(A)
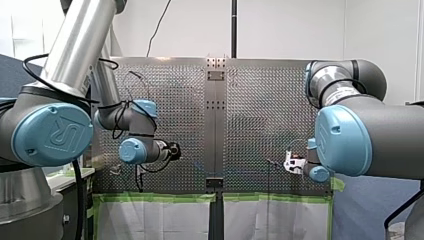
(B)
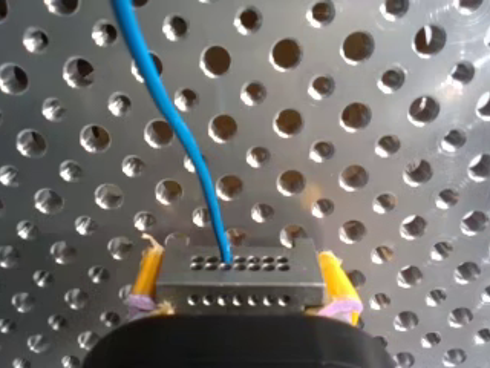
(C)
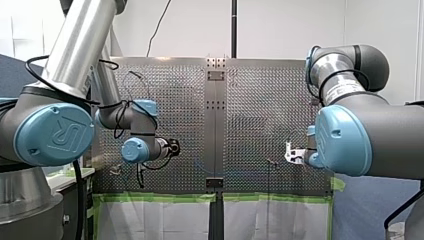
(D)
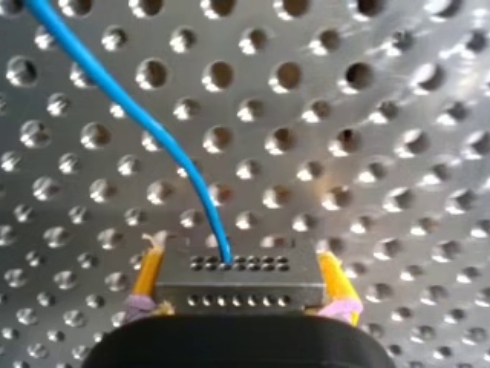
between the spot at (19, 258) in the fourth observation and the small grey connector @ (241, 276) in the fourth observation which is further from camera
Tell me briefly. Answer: The spot at (19, 258) in the fourth observation, I'd say.
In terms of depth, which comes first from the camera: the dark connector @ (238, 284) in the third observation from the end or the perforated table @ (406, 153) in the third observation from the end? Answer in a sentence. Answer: I'd say the dark connector.
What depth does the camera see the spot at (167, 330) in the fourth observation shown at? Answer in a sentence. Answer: It's 80 millimetres away.
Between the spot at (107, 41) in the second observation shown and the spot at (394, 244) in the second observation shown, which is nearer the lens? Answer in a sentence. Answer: The spot at (107, 41) in the second observation shown is closer.
